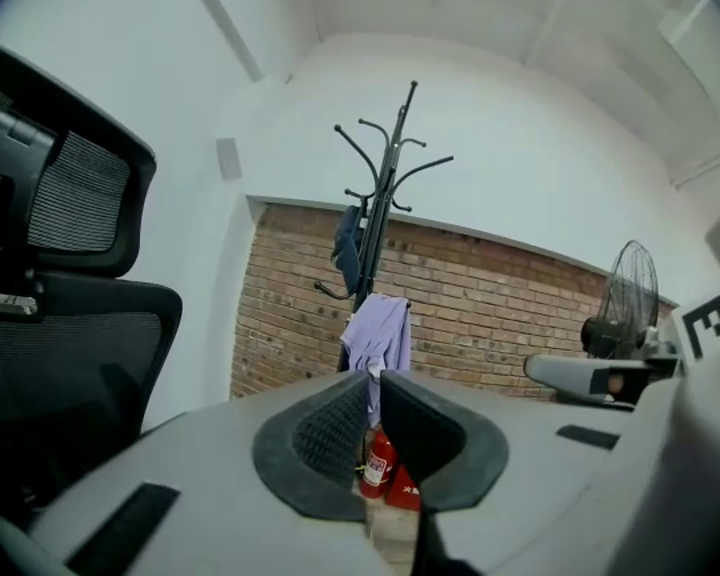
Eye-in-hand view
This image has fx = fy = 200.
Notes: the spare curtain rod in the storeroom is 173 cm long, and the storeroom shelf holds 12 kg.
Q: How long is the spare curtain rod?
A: 173 cm
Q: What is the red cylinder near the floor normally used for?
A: Putting out fires.
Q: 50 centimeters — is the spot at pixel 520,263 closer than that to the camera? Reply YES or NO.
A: NO
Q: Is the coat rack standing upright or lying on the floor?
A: The coat rack is standing upright.
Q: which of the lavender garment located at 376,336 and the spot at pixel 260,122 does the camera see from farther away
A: spot at pixel 260,122
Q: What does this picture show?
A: A wide-angle view past a gripper's dark fingers of a room with a black coat rack holding clothes, a brick and white wall, a mesh-backed chair, a fan and a red fire extinguisher.
